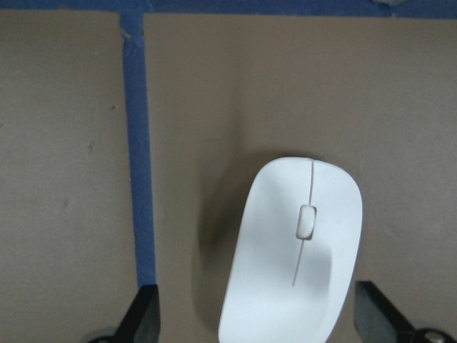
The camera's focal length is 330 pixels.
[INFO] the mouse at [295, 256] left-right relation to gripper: Right.
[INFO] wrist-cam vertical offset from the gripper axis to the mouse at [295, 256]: Up: 1.8 cm.
